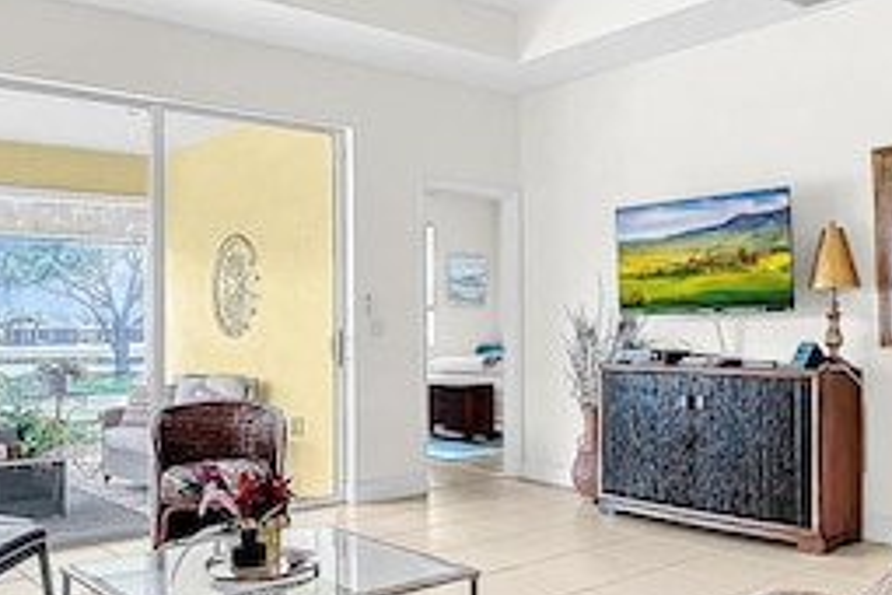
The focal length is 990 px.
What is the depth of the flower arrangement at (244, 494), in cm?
291.0
